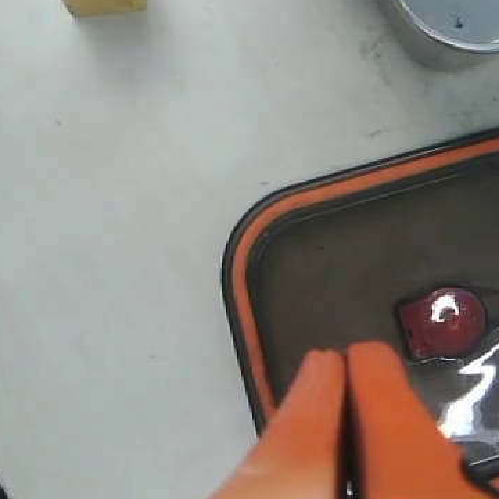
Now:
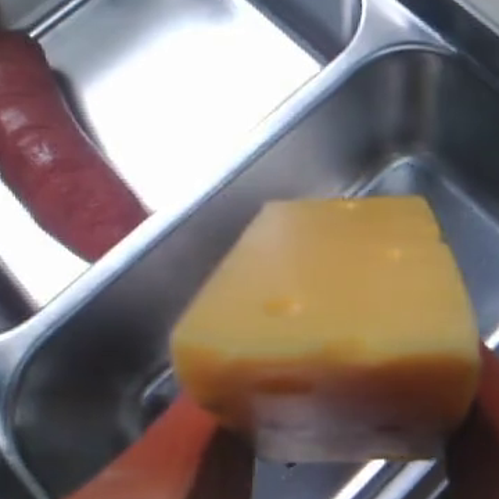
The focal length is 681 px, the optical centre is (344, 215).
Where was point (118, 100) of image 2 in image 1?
out of view
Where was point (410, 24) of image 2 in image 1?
out of view
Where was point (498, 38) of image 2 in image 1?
out of view
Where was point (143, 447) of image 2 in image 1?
on the gripper
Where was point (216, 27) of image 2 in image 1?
out of view
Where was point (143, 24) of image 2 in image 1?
out of view
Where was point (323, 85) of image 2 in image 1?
out of view
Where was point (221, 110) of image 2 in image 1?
out of view
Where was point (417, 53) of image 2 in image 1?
out of view
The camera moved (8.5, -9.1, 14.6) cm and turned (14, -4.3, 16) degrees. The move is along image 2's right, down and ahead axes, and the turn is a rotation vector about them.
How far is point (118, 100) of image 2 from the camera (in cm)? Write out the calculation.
Same point in image 1: out of view, so can't triangulate
Depth ~ 23.6 cm
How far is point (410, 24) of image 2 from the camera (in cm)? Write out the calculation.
Same point in image 1: out of view, so can't triangulate
Depth ~ 17.8 cm
